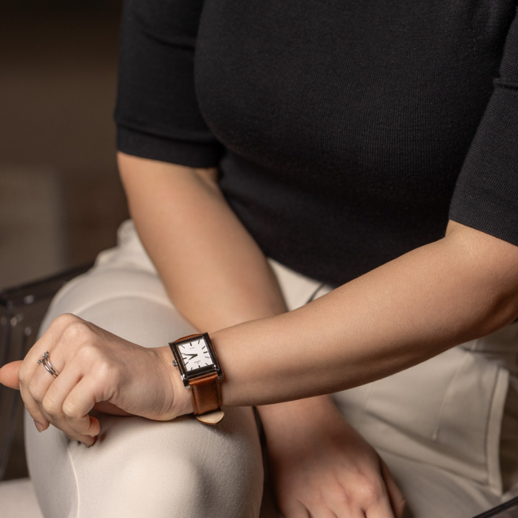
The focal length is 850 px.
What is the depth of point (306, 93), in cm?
66.0
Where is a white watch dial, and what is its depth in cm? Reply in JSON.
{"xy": [195, 354], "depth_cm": 58.7}
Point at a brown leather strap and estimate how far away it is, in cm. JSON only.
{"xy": [206, 393], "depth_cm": 58.6}
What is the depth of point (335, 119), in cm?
65.2
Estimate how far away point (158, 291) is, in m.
0.783
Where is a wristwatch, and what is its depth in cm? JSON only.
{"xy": [200, 374], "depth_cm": 57.7}
